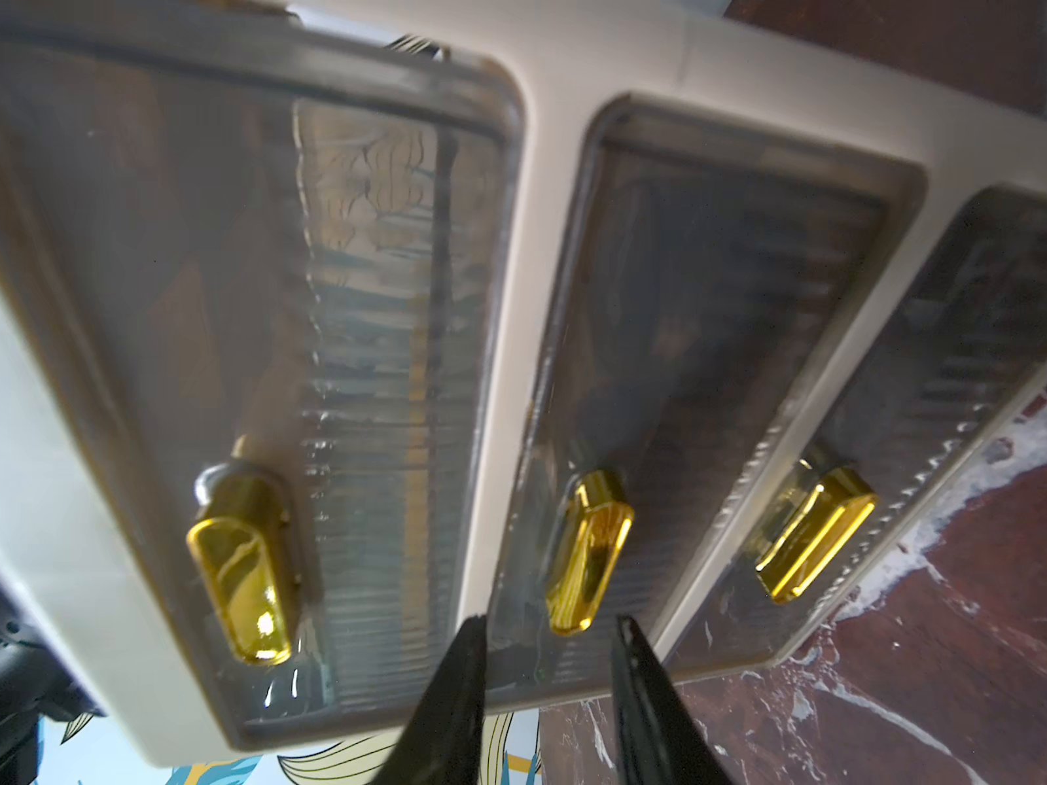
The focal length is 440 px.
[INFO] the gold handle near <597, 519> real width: 14 mm
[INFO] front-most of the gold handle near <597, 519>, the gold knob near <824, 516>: the gold handle
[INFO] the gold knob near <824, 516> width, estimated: 23 mm
